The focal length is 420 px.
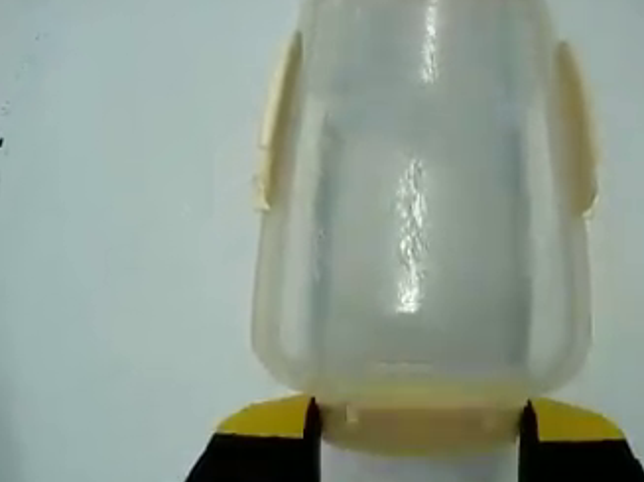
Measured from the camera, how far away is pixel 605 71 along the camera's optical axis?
21.3cm

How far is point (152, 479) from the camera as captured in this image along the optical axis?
0.217 metres

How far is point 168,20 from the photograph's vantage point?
29.7 centimetres

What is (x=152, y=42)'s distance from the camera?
0.294 metres

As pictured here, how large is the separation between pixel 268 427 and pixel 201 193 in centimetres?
17.9

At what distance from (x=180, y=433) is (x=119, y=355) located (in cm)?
6.2

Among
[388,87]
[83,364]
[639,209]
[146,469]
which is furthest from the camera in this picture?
[83,364]

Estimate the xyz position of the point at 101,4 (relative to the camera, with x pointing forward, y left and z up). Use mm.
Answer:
(332, 241, 223)

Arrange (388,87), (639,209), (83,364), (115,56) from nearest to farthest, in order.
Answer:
(388,87) → (639,209) → (83,364) → (115,56)

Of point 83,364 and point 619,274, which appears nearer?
point 619,274

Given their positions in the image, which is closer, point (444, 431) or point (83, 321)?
point (444, 431)

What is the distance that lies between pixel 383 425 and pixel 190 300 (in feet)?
0.508

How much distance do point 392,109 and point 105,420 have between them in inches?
10.10

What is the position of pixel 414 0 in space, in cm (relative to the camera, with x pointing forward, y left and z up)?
(16.5, -3.7, 11.0)

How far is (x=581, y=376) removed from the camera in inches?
7.09

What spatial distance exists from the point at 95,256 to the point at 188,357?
0.099 m

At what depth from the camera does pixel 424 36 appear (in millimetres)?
165

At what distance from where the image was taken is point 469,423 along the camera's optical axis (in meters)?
0.108

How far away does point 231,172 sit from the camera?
248 mm

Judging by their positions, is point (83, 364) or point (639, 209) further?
point (83, 364)

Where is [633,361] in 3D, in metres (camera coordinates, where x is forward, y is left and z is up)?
(0.174, -0.163, -0.071)

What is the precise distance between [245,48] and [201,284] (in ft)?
0.530

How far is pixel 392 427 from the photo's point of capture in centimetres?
11.3
